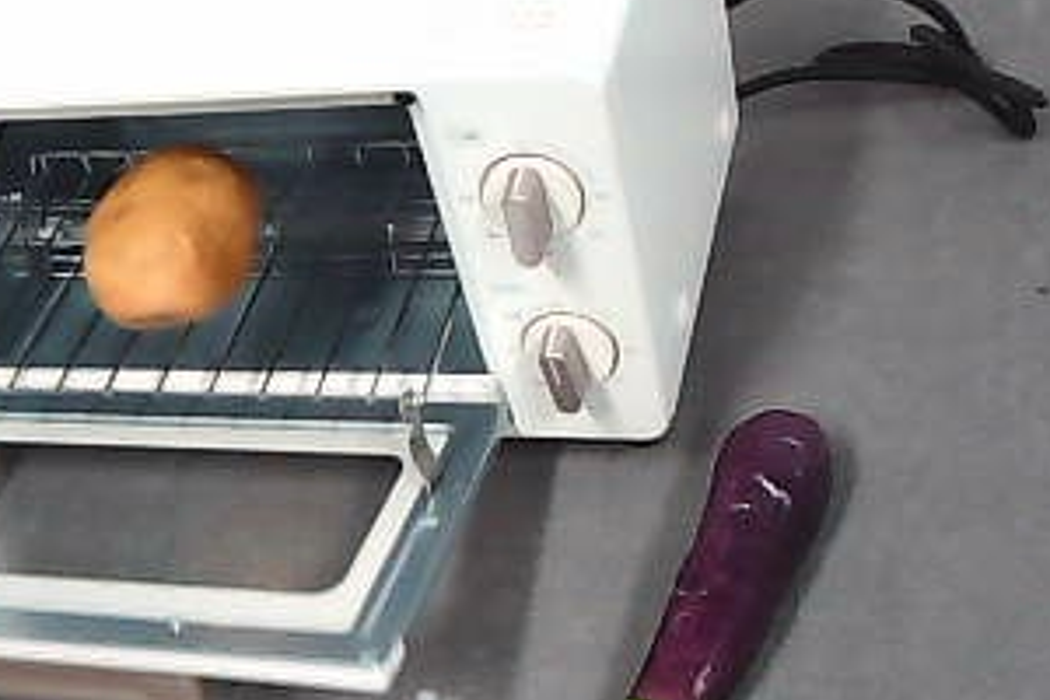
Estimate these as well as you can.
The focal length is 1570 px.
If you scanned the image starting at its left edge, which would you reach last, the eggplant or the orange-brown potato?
the eggplant

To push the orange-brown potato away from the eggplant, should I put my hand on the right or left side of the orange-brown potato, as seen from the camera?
right

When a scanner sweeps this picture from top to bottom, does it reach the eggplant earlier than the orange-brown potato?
no

